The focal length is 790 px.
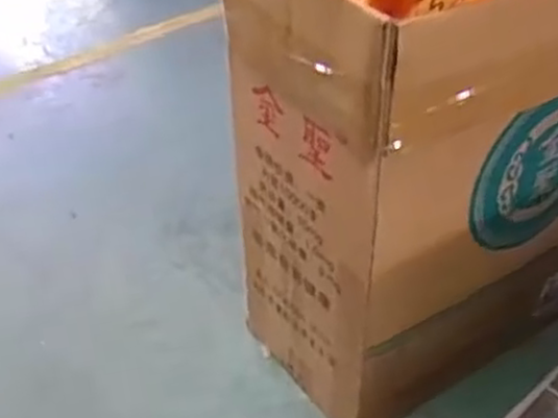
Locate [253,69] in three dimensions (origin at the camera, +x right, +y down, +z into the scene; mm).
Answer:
(-24, -142, 841)

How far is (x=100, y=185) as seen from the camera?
1.430m

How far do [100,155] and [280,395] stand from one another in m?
0.649

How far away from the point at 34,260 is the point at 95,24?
2.974 feet

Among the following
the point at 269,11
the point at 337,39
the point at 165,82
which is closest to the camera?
the point at 337,39

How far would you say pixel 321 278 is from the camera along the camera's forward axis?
88.0 centimetres

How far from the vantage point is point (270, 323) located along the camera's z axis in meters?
1.065

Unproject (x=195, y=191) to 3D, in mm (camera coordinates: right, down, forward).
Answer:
(-141, -28, 1411)

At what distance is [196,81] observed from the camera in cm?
170.1

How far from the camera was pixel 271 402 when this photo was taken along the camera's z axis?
104.5cm

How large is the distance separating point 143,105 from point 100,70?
0.554 feet

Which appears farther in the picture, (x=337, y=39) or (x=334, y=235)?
(x=334, y=235)

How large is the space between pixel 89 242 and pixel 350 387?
1.836 feet

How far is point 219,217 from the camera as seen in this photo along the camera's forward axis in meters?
1.352

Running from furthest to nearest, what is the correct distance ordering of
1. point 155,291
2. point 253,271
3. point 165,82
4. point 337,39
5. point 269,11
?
point 165,82 → point 155,291 → point 253,271 → point 269,11 → point 337,39

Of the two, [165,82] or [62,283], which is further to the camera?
[165,82]

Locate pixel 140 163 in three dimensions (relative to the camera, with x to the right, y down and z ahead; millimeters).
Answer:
(-246, -80, 1484)

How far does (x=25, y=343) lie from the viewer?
3.684 feet

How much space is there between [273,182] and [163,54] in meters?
0.971

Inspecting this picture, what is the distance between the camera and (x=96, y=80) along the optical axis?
1.715m

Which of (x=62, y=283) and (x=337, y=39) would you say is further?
(x=62, y=283)

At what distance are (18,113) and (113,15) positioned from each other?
0.517 m

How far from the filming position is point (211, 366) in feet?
3.579
